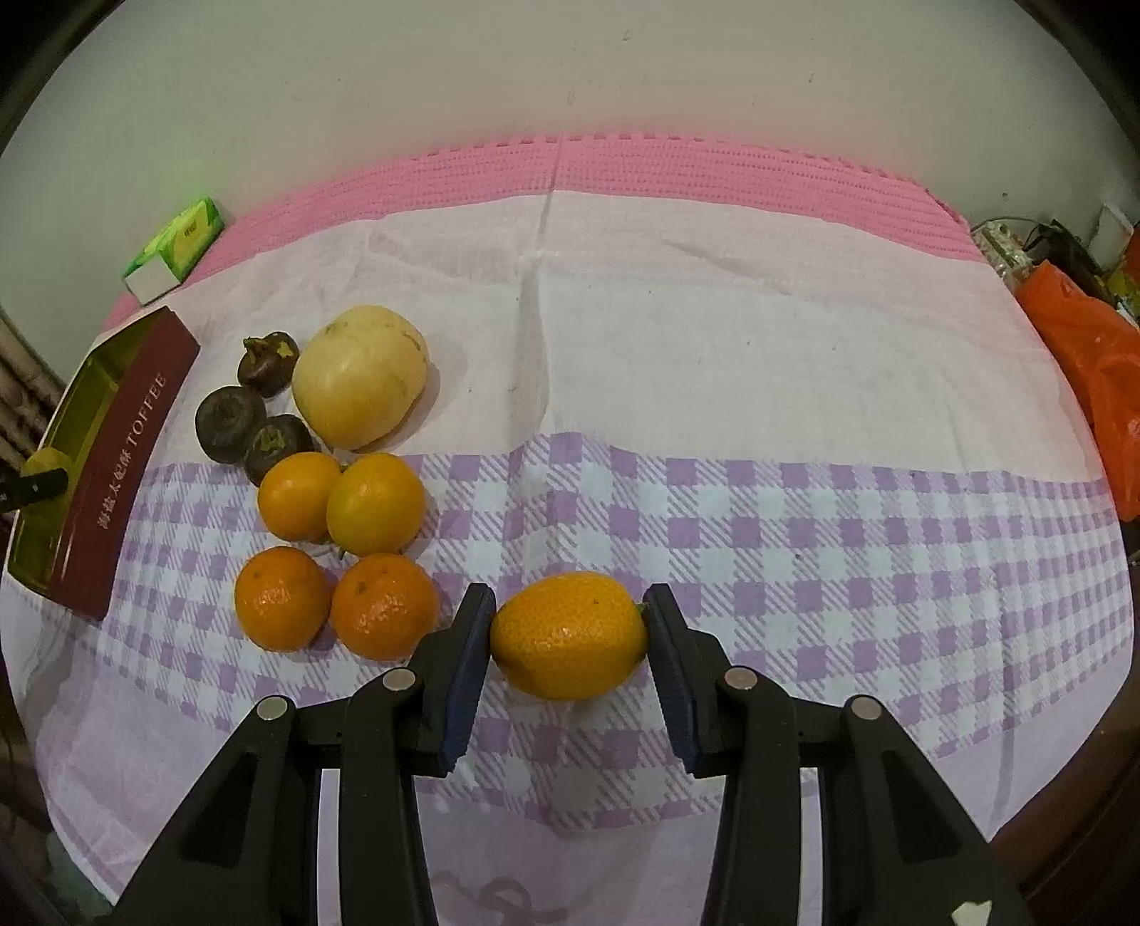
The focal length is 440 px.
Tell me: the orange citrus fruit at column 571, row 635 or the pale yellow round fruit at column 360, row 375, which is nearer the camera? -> The orange citrus fruit
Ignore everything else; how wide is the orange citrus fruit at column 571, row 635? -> 0.037 m
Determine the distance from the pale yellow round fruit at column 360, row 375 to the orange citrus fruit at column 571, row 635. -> 0.126 m
